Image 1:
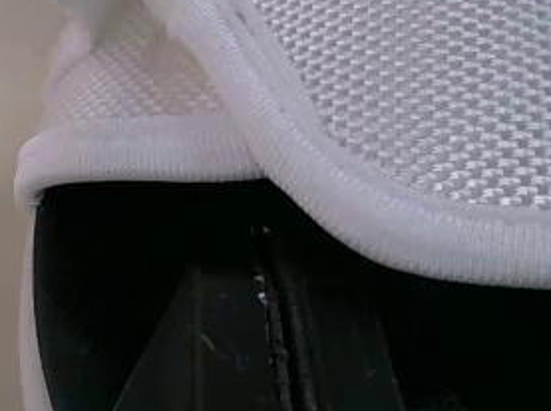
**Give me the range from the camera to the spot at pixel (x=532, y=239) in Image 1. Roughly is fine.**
Roughly 3 inches from the viewpoint.

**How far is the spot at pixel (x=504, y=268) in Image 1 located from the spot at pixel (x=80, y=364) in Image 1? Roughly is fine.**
It's about 2 inches.

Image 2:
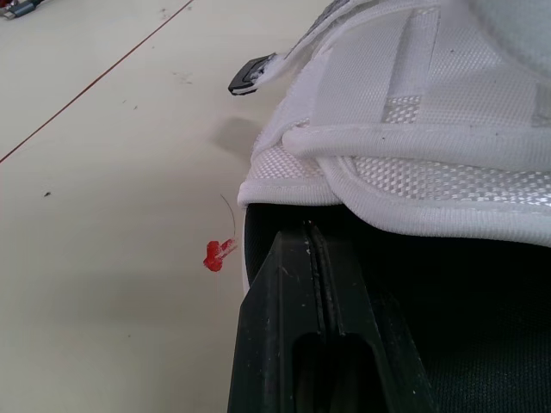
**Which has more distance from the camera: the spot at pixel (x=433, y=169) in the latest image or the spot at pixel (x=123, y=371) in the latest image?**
The spot at pixel (x=123, y=371) in the latest image is further away.

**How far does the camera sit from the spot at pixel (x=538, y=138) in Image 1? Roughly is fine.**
That's 3 inches.

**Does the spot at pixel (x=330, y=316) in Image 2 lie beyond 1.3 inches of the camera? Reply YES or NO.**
YES

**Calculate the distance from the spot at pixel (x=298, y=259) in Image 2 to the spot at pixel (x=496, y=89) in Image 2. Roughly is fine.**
It's about 2 inches.

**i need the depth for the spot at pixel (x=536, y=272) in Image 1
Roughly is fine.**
Roughly 3 inches.

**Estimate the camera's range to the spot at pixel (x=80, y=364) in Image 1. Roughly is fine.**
4 inches, roughly.

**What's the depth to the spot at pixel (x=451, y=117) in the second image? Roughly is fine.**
That's 3 inches.

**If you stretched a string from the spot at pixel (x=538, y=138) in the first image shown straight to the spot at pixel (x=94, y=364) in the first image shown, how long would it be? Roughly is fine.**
Estimated: 2 inches.

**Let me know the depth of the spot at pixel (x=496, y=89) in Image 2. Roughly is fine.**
3 inches, roughly.

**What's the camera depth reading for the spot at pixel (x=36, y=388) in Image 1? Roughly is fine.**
Close to 4 inches.

